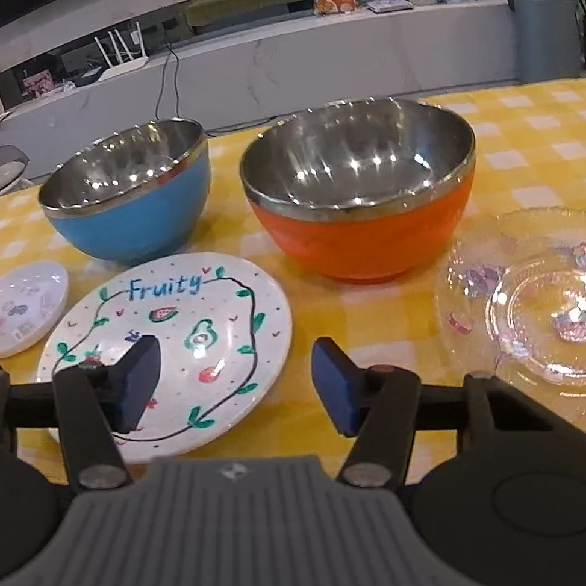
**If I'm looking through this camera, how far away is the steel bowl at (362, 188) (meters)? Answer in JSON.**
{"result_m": 0.256}

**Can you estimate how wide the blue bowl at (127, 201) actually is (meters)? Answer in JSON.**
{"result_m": 0.108}

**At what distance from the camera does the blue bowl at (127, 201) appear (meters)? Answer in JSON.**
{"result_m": 0.254}

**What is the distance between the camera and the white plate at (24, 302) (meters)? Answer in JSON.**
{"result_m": 0.308}

